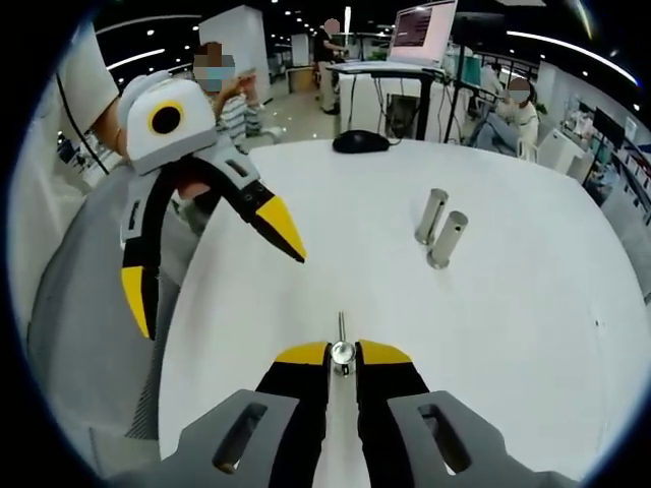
Prompt: How much distance separates the camera from the spot at pixel (214, 294) in cm? Leave out the unit.
Response: 19.9

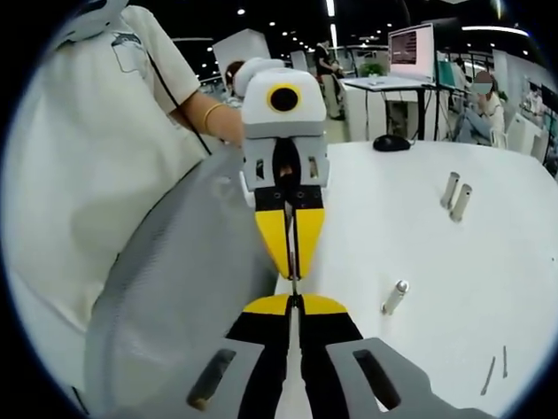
Prompt: How much distance separates the camera from the spot at pixel (226, 283) in cm? Leave out the unit.
Response: 23.5

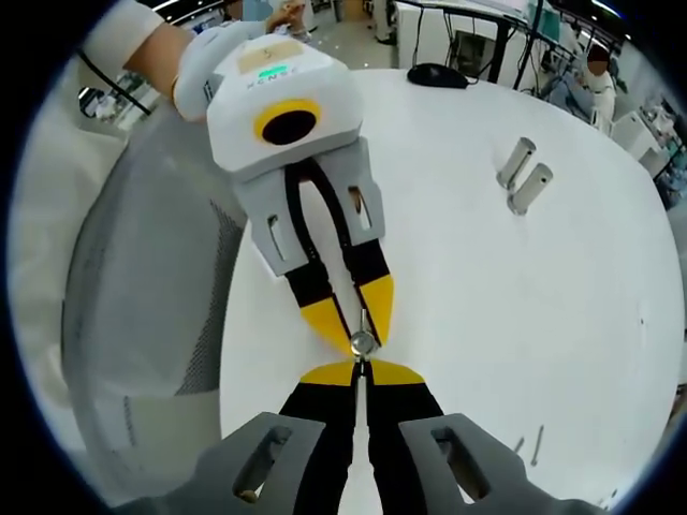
Prompt: How much distance separates the camera from the spot at pixel (281, 342) in cm? Leave out the unit.
Response: 18.0

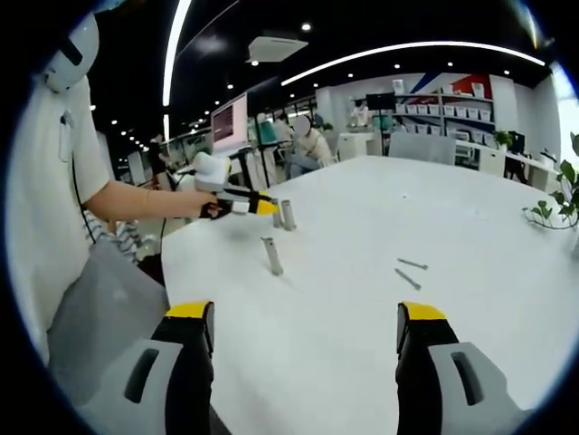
Prompt: How much distance separates the camera from the spot at pixel (278, 254) in cm? Leave out the unit.
Response: 34.4

